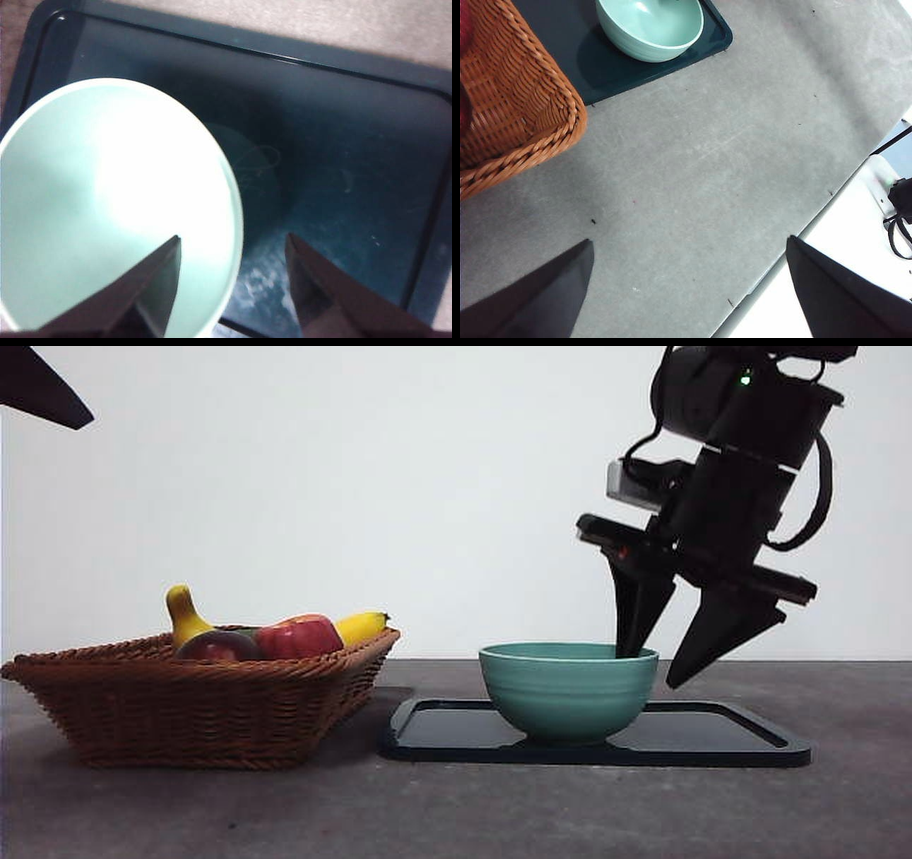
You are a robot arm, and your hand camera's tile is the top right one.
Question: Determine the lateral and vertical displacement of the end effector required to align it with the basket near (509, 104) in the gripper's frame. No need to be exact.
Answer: 16 centimetres to the left and 2 centimetres up

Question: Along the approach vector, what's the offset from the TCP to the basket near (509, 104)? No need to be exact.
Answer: ~19 centimetres

